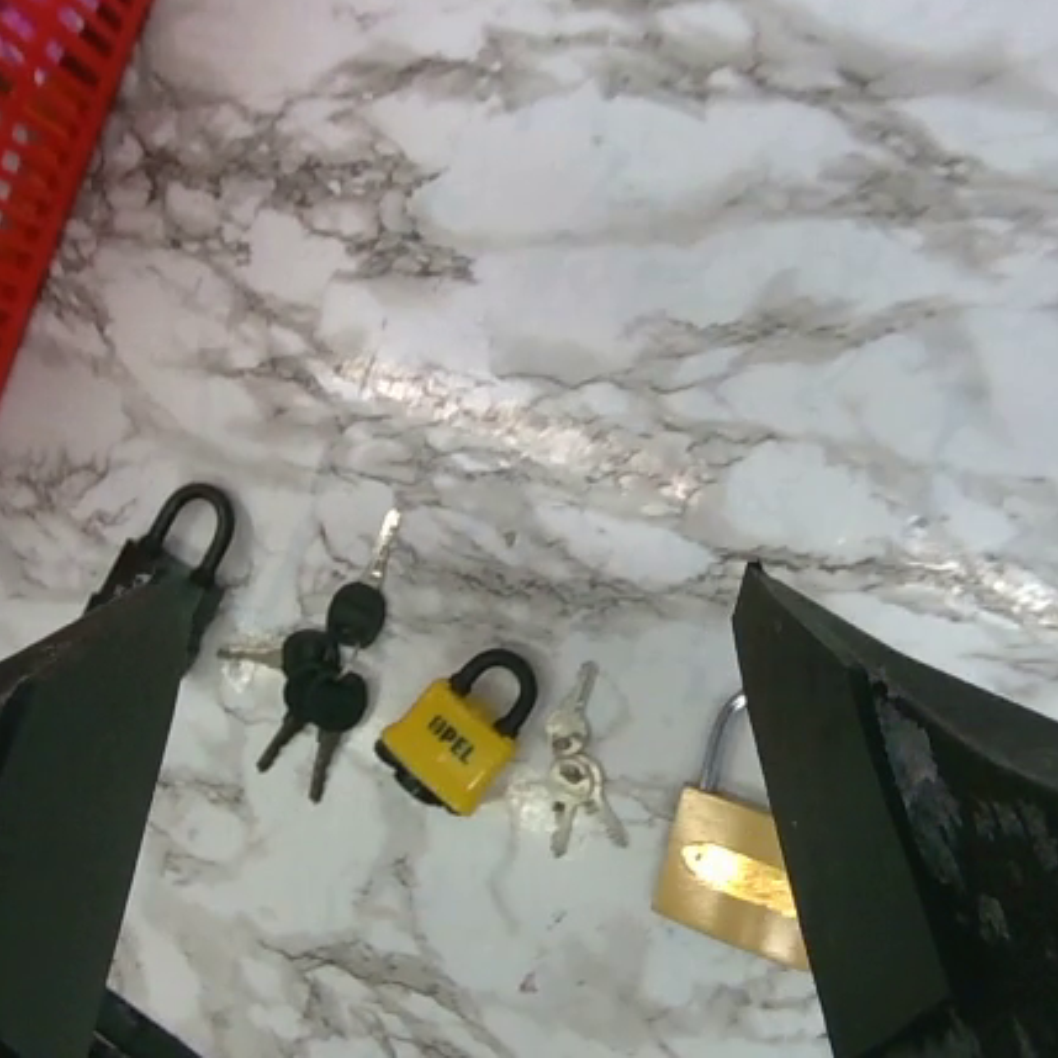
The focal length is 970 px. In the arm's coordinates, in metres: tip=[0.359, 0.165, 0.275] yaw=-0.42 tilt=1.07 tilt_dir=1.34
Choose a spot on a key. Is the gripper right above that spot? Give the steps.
Key: pixel (356, 615)
Spot straight below the gripper: (692, 620)
Gap right in the picture ~ -0.148 m
Gap up in the picture ~ 0.004 m
Picture right, in the arm's axes = (cos(yaw), sin(yaw)) = (cos(-0.42), sin(-0.42)) = (0.913, -0.408)
Picture up, in the arm's axes = (-sin(yaw), cos(yaw)) = (0.408, 0.913)
Move = gap right * picture right + gap up * picture up = -0.148 * (0.913, -0.408) + 0.004 * (0.408, 0.913) = (-0.133, 0.064) m
Target = tip + move = (0.359, 0.165) + (-0.133, 0.064) = (0.226, 0.229) m
Distance to move = sqrt((-0.133)**2 + 0.064**2) = 0.148 m
Lined up (within 0.02 m)? 0.148 >= 0.02, so no
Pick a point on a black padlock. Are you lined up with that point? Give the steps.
Black padlock: pixel (141, 563)
Spot straight below the gripper: (692, 620)
Gap right in the picture ~ -0.252 m
Gap up in the picture ~ 0.030 m
Picture right, in the arm's axes = (cos(yaw), sin(yaw)) = (cos(-0.42), sin(-0.42)) = (0.913, -0.408)
Picture up, in the arm's axes = (-sin(yaw), cos(yaw)) = (0.408, 0.913)
Move = gap right * picture right + gap up * picture up = -0.252 * (0.913, -0.408) + 0.030 * (0.408, 0.913) = (-0.218, 0.130) m
Target = tip + move = (0.359, 0.165) + (-0.218, 0.130) = (0.141, 0.295) m
Distance to move = sqrt((-0.218)**2 + 0.130**2) = 0.254 m
Lined up (within 0.02 m)? 0.254 >= 0.02, so no
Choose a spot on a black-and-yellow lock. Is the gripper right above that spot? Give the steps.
Black-and-yellow lock: pixel (450, 750)
Spot straight below the gripper: (692, 620)
Gap right in the picture ~ -0.094 m
Gap up in the picture ~ -0.051 m
Picture right, in the arm's axes = (cos(yaw), sin(yaw)) = (cos(-0.42), sin(-0.42)) = (0.913, -0.408)
Picture up, in the arm's axes = (-sin(yaw), cos(yaw)) = (0.408, 0.913)
Move = gap right * picture right + gap up * picture up = -0.094 * (0.913, -0.408) + (-0.051) * (0.408, 0.913) = (-0.107, -0.008) m
Target = tip + move = (0.359, 0.165) + (-0.107, -0.008) = (0.252, 0.157) m
Distance to move = sqrt((-0.107)**2 + (-0.008)**2) = 0.107 m
Lined up (within 0.02 m)? 0.107 >= 0.02, so no
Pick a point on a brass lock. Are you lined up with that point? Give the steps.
Brass lock: pixel (723, 886)
Spot straight below the gripper: (692, 620)
Gap right in the picture ~ 0.009 m
Gap up in the picture ~ -0.099 m
Picture right, in the arm's axes = (cos(yaw), sin(yaw)) = (cos(-0.42), sin(-0.42)) = (0.913, -0.408)
Picture up, in the arm's axes = (-sin(yaw), cos(yaw)) = (0.408, 0.913)
Move = gap right * picture right + gap up * picture up = 0.009 * (0.913, -0.408) + (-0.099) * (0.408, 0.913) = (-0.032, -0.094) m
Target = tip + move = (0.359, 0.165) + (-0.032, -0.094) = (0.327, 0.071) m
Distance to move = sqrt((-0.032)**2 + (-0.094)**2) = 0.099 m
Lined up (within 0.02 m)? 0.099 >= 0.02, so no
